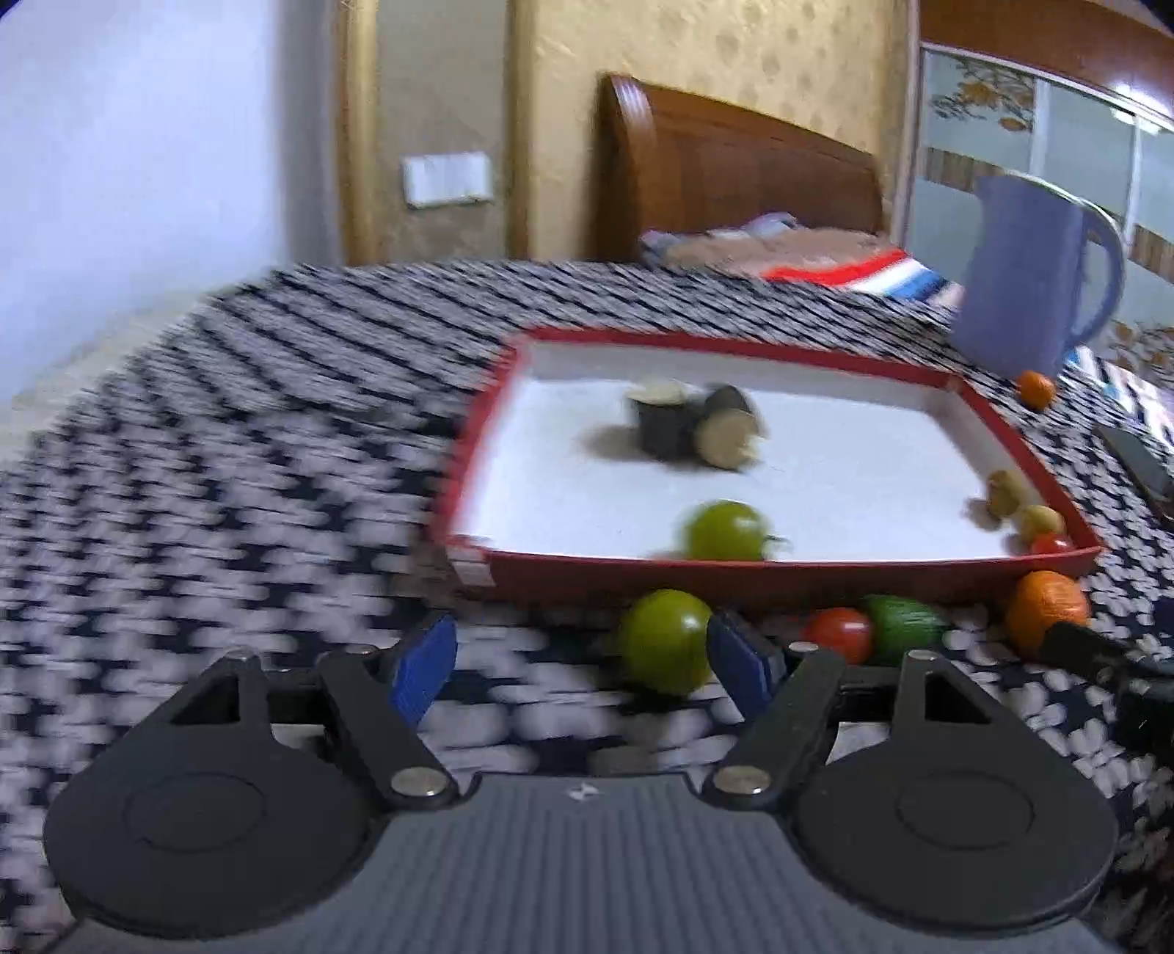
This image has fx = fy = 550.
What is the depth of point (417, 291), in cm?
54.0
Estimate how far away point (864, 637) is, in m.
0.17
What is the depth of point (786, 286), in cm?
60.1
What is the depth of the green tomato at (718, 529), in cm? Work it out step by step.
Actual size ≈ 3.5 cm
Opposite edges: (682, 529), (770, 531)
Apparent size = √((770 - 682)² + (531 - 529)²) = 88 px
Depth = focal length × actual size / apparent size = 550 × 3.5 / 88 = 21.9 cm
